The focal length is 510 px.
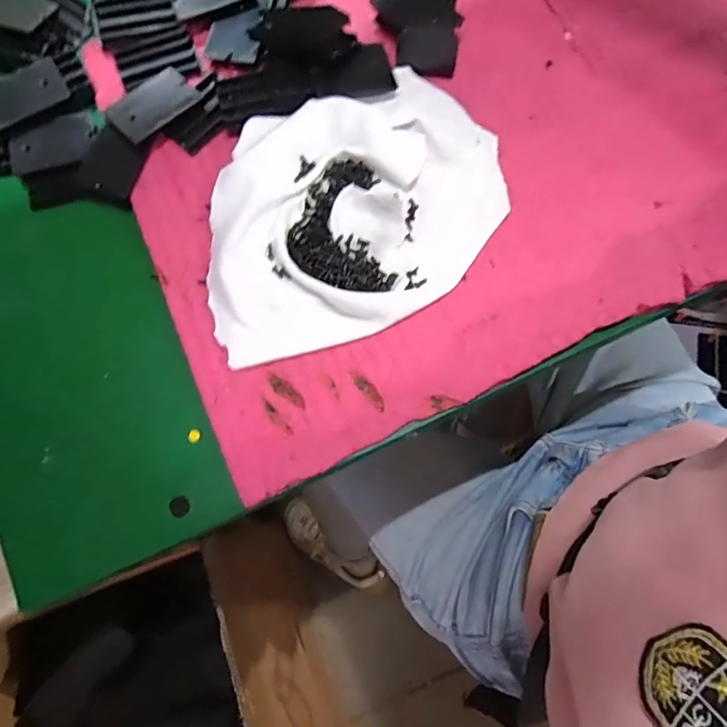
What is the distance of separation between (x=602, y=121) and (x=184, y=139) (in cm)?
27.4

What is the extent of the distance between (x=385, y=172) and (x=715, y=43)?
24.3 cm

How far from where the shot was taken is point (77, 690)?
2.302 feet

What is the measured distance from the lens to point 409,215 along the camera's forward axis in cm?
32.2

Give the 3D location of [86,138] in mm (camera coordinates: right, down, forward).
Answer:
(-181, -147, 334)

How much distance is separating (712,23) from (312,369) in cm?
35.6

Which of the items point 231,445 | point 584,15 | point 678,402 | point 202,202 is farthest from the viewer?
point 678,402

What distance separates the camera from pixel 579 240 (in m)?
0.321

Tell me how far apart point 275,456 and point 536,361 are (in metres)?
0.164

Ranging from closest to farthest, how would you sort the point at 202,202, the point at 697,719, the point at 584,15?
the point at 697,719 → the point at 202,202 → the point at 584,15

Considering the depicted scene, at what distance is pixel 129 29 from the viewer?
347 millimetres

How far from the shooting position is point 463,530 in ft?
1.598

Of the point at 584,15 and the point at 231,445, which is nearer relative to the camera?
the point at 231,445

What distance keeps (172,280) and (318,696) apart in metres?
0.680

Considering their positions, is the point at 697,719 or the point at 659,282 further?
the point at 659,282

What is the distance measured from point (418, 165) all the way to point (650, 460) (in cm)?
27.8

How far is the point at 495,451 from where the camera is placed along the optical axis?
57.2 centimetres

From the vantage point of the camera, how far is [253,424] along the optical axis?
29.1 centimetres

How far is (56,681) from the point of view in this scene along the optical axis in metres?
0.694

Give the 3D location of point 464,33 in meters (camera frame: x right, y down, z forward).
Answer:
(0.068, -0.223, 0.351)

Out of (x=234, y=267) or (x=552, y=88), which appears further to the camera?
(x=552, y=88)

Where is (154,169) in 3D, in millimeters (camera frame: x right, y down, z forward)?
(-134, -124, 326)

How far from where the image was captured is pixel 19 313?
322 millimetres
